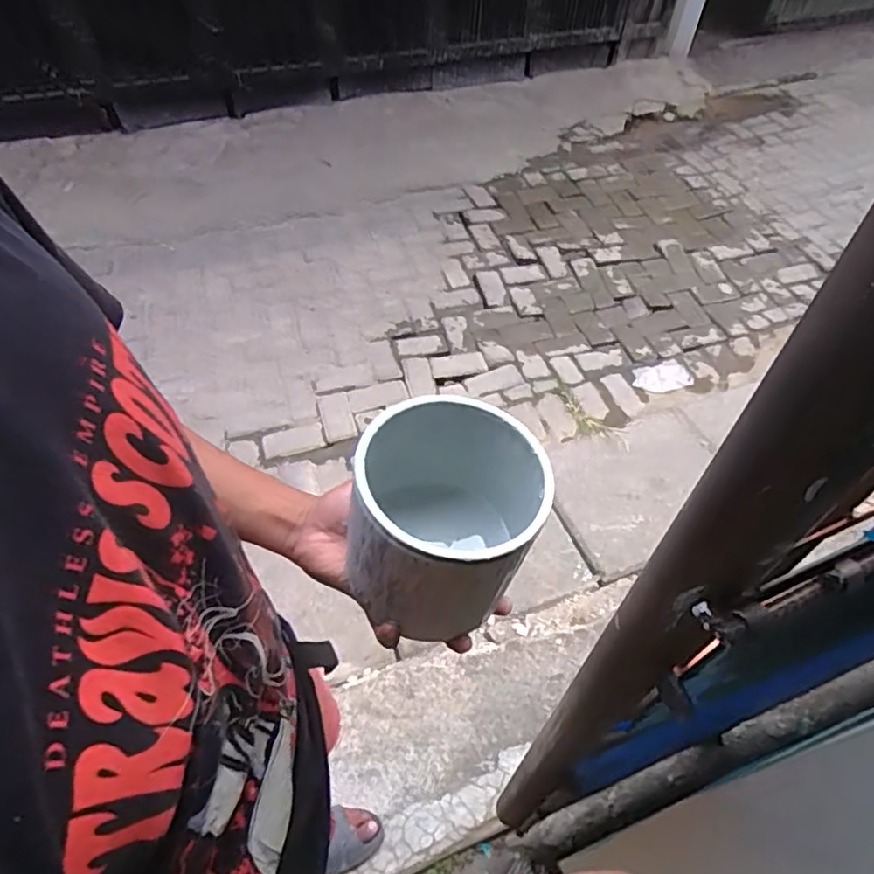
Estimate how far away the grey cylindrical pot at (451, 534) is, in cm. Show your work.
Edges: (446, 394), (446, 643)
Real span ≈ 17.5 cm
Apparent span = 643 - 394 = 249 px
Focal length ≈ 620 px
Depth = focal length · real span / apparent span = 620 · 17.5 / 249 = 43.6 cm
